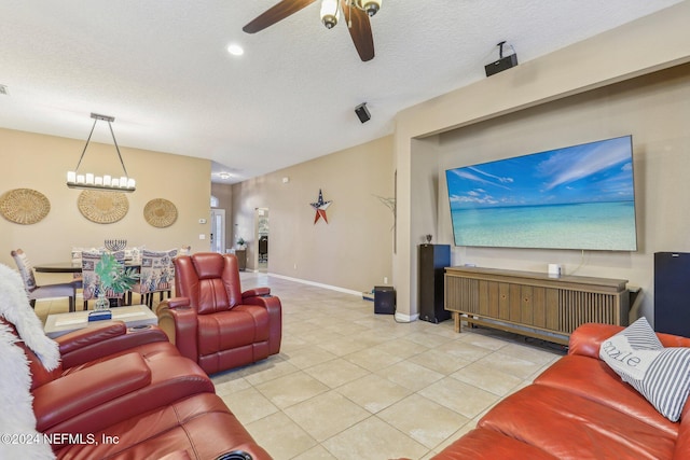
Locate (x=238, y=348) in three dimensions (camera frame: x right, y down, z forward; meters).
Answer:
(-0.95, 1.06, 2.80)

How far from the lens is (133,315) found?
2682 mm

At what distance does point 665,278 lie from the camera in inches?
98.5

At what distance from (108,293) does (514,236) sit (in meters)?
5.01

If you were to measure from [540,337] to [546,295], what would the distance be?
18.3 inches

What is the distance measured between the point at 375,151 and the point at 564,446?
17.2ft

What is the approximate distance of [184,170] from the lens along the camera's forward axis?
704 cm

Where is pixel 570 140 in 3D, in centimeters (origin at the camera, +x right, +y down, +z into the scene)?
(247, -98, 342)

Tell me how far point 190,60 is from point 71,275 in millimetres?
5092

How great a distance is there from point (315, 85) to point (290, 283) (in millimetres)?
4978

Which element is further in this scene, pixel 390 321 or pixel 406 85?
pixel 390 321

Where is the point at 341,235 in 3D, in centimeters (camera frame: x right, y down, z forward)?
(-8, 11, 657)

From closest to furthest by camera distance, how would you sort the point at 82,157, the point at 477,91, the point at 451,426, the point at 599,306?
the point at 451,426
the point at 599,306
the point at 477,91
the point at 82,157

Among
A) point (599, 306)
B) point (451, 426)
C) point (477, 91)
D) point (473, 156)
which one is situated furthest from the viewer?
point (473, 156)

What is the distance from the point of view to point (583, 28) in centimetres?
268

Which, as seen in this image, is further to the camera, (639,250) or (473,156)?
(473,156)

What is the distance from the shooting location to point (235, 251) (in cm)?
1009

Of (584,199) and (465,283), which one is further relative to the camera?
(465,283)

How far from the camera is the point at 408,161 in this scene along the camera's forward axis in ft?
14.6

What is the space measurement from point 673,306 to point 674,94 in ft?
6.27

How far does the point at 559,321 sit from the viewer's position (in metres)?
3.09

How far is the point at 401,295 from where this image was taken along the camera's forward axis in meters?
4.50

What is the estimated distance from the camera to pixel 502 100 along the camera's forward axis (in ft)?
11.2
